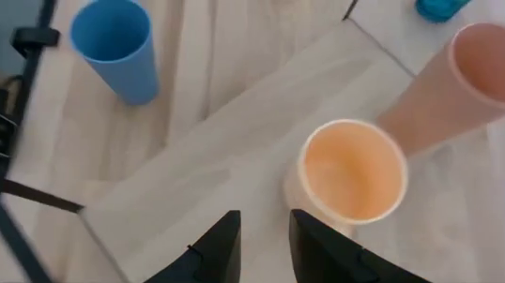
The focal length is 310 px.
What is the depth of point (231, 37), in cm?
43.0
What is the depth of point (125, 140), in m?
0.378
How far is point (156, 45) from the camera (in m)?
0.421
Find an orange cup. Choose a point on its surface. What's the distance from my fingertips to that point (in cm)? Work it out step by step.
Where the fingertips would meet: at (264, 222), depth ≈ 10.9 cm
Orange cup: at (462, 92), depth ≈ 22.5 cm
Ahead = object depth - fingertip depth = 22.5 - 10.9 = 11.6 cm
Right of the fingertips ≈ 15.9 cm
Down from the fingertips ≈ -7.7 cm
Total distance = √(ahead² + right² + down²) = √(11.6² + 15.9² + (-7.7)²) = 21.1 cm
